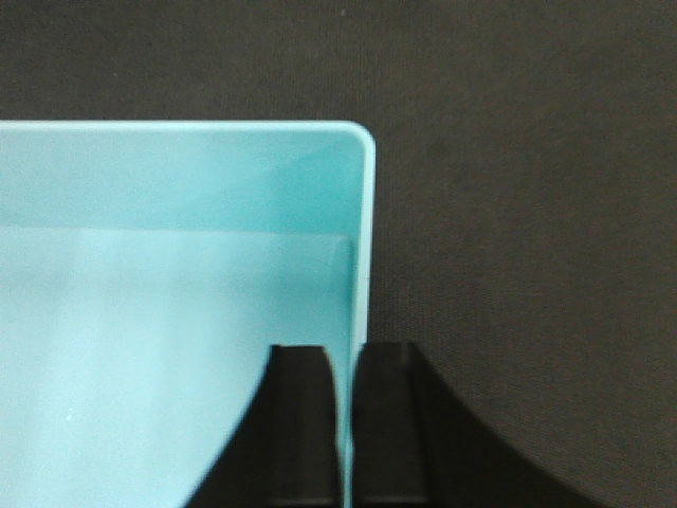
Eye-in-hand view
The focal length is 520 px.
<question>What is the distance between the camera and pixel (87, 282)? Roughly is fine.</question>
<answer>Somewhere near 0.28 m.</answer>
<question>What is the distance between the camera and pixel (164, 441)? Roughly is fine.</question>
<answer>Somewhere near 0.25 m.</answer>
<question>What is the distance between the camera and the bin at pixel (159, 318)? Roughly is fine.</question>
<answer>Somewhere near 0.27 m.</answer>
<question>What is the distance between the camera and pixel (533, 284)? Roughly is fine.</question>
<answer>Somewhere near 0.28 m.</answer>
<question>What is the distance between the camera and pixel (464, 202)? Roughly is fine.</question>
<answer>Somewhere near 0.30 m.</answer>
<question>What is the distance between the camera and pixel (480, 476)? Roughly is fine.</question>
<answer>Somewhere near 0.07 m.</answer>
